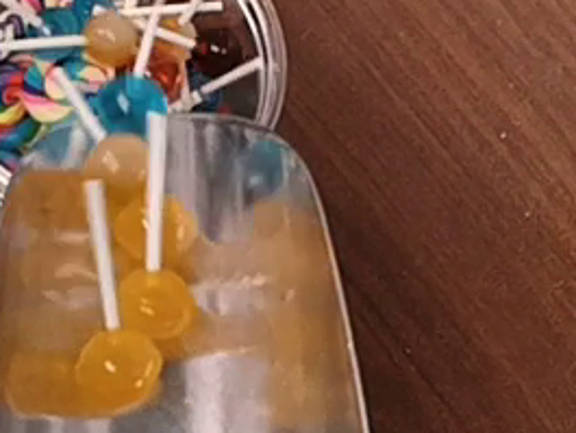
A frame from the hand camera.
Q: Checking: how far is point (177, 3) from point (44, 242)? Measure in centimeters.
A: 9.8 cm
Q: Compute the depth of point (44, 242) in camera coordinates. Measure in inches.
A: 4.7 in
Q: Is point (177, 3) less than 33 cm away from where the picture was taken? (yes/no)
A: Yes
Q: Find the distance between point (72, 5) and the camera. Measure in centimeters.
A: 18.8 cm
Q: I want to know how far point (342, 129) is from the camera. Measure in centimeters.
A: 29.9 cm
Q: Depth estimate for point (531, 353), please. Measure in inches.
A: 12.7 in
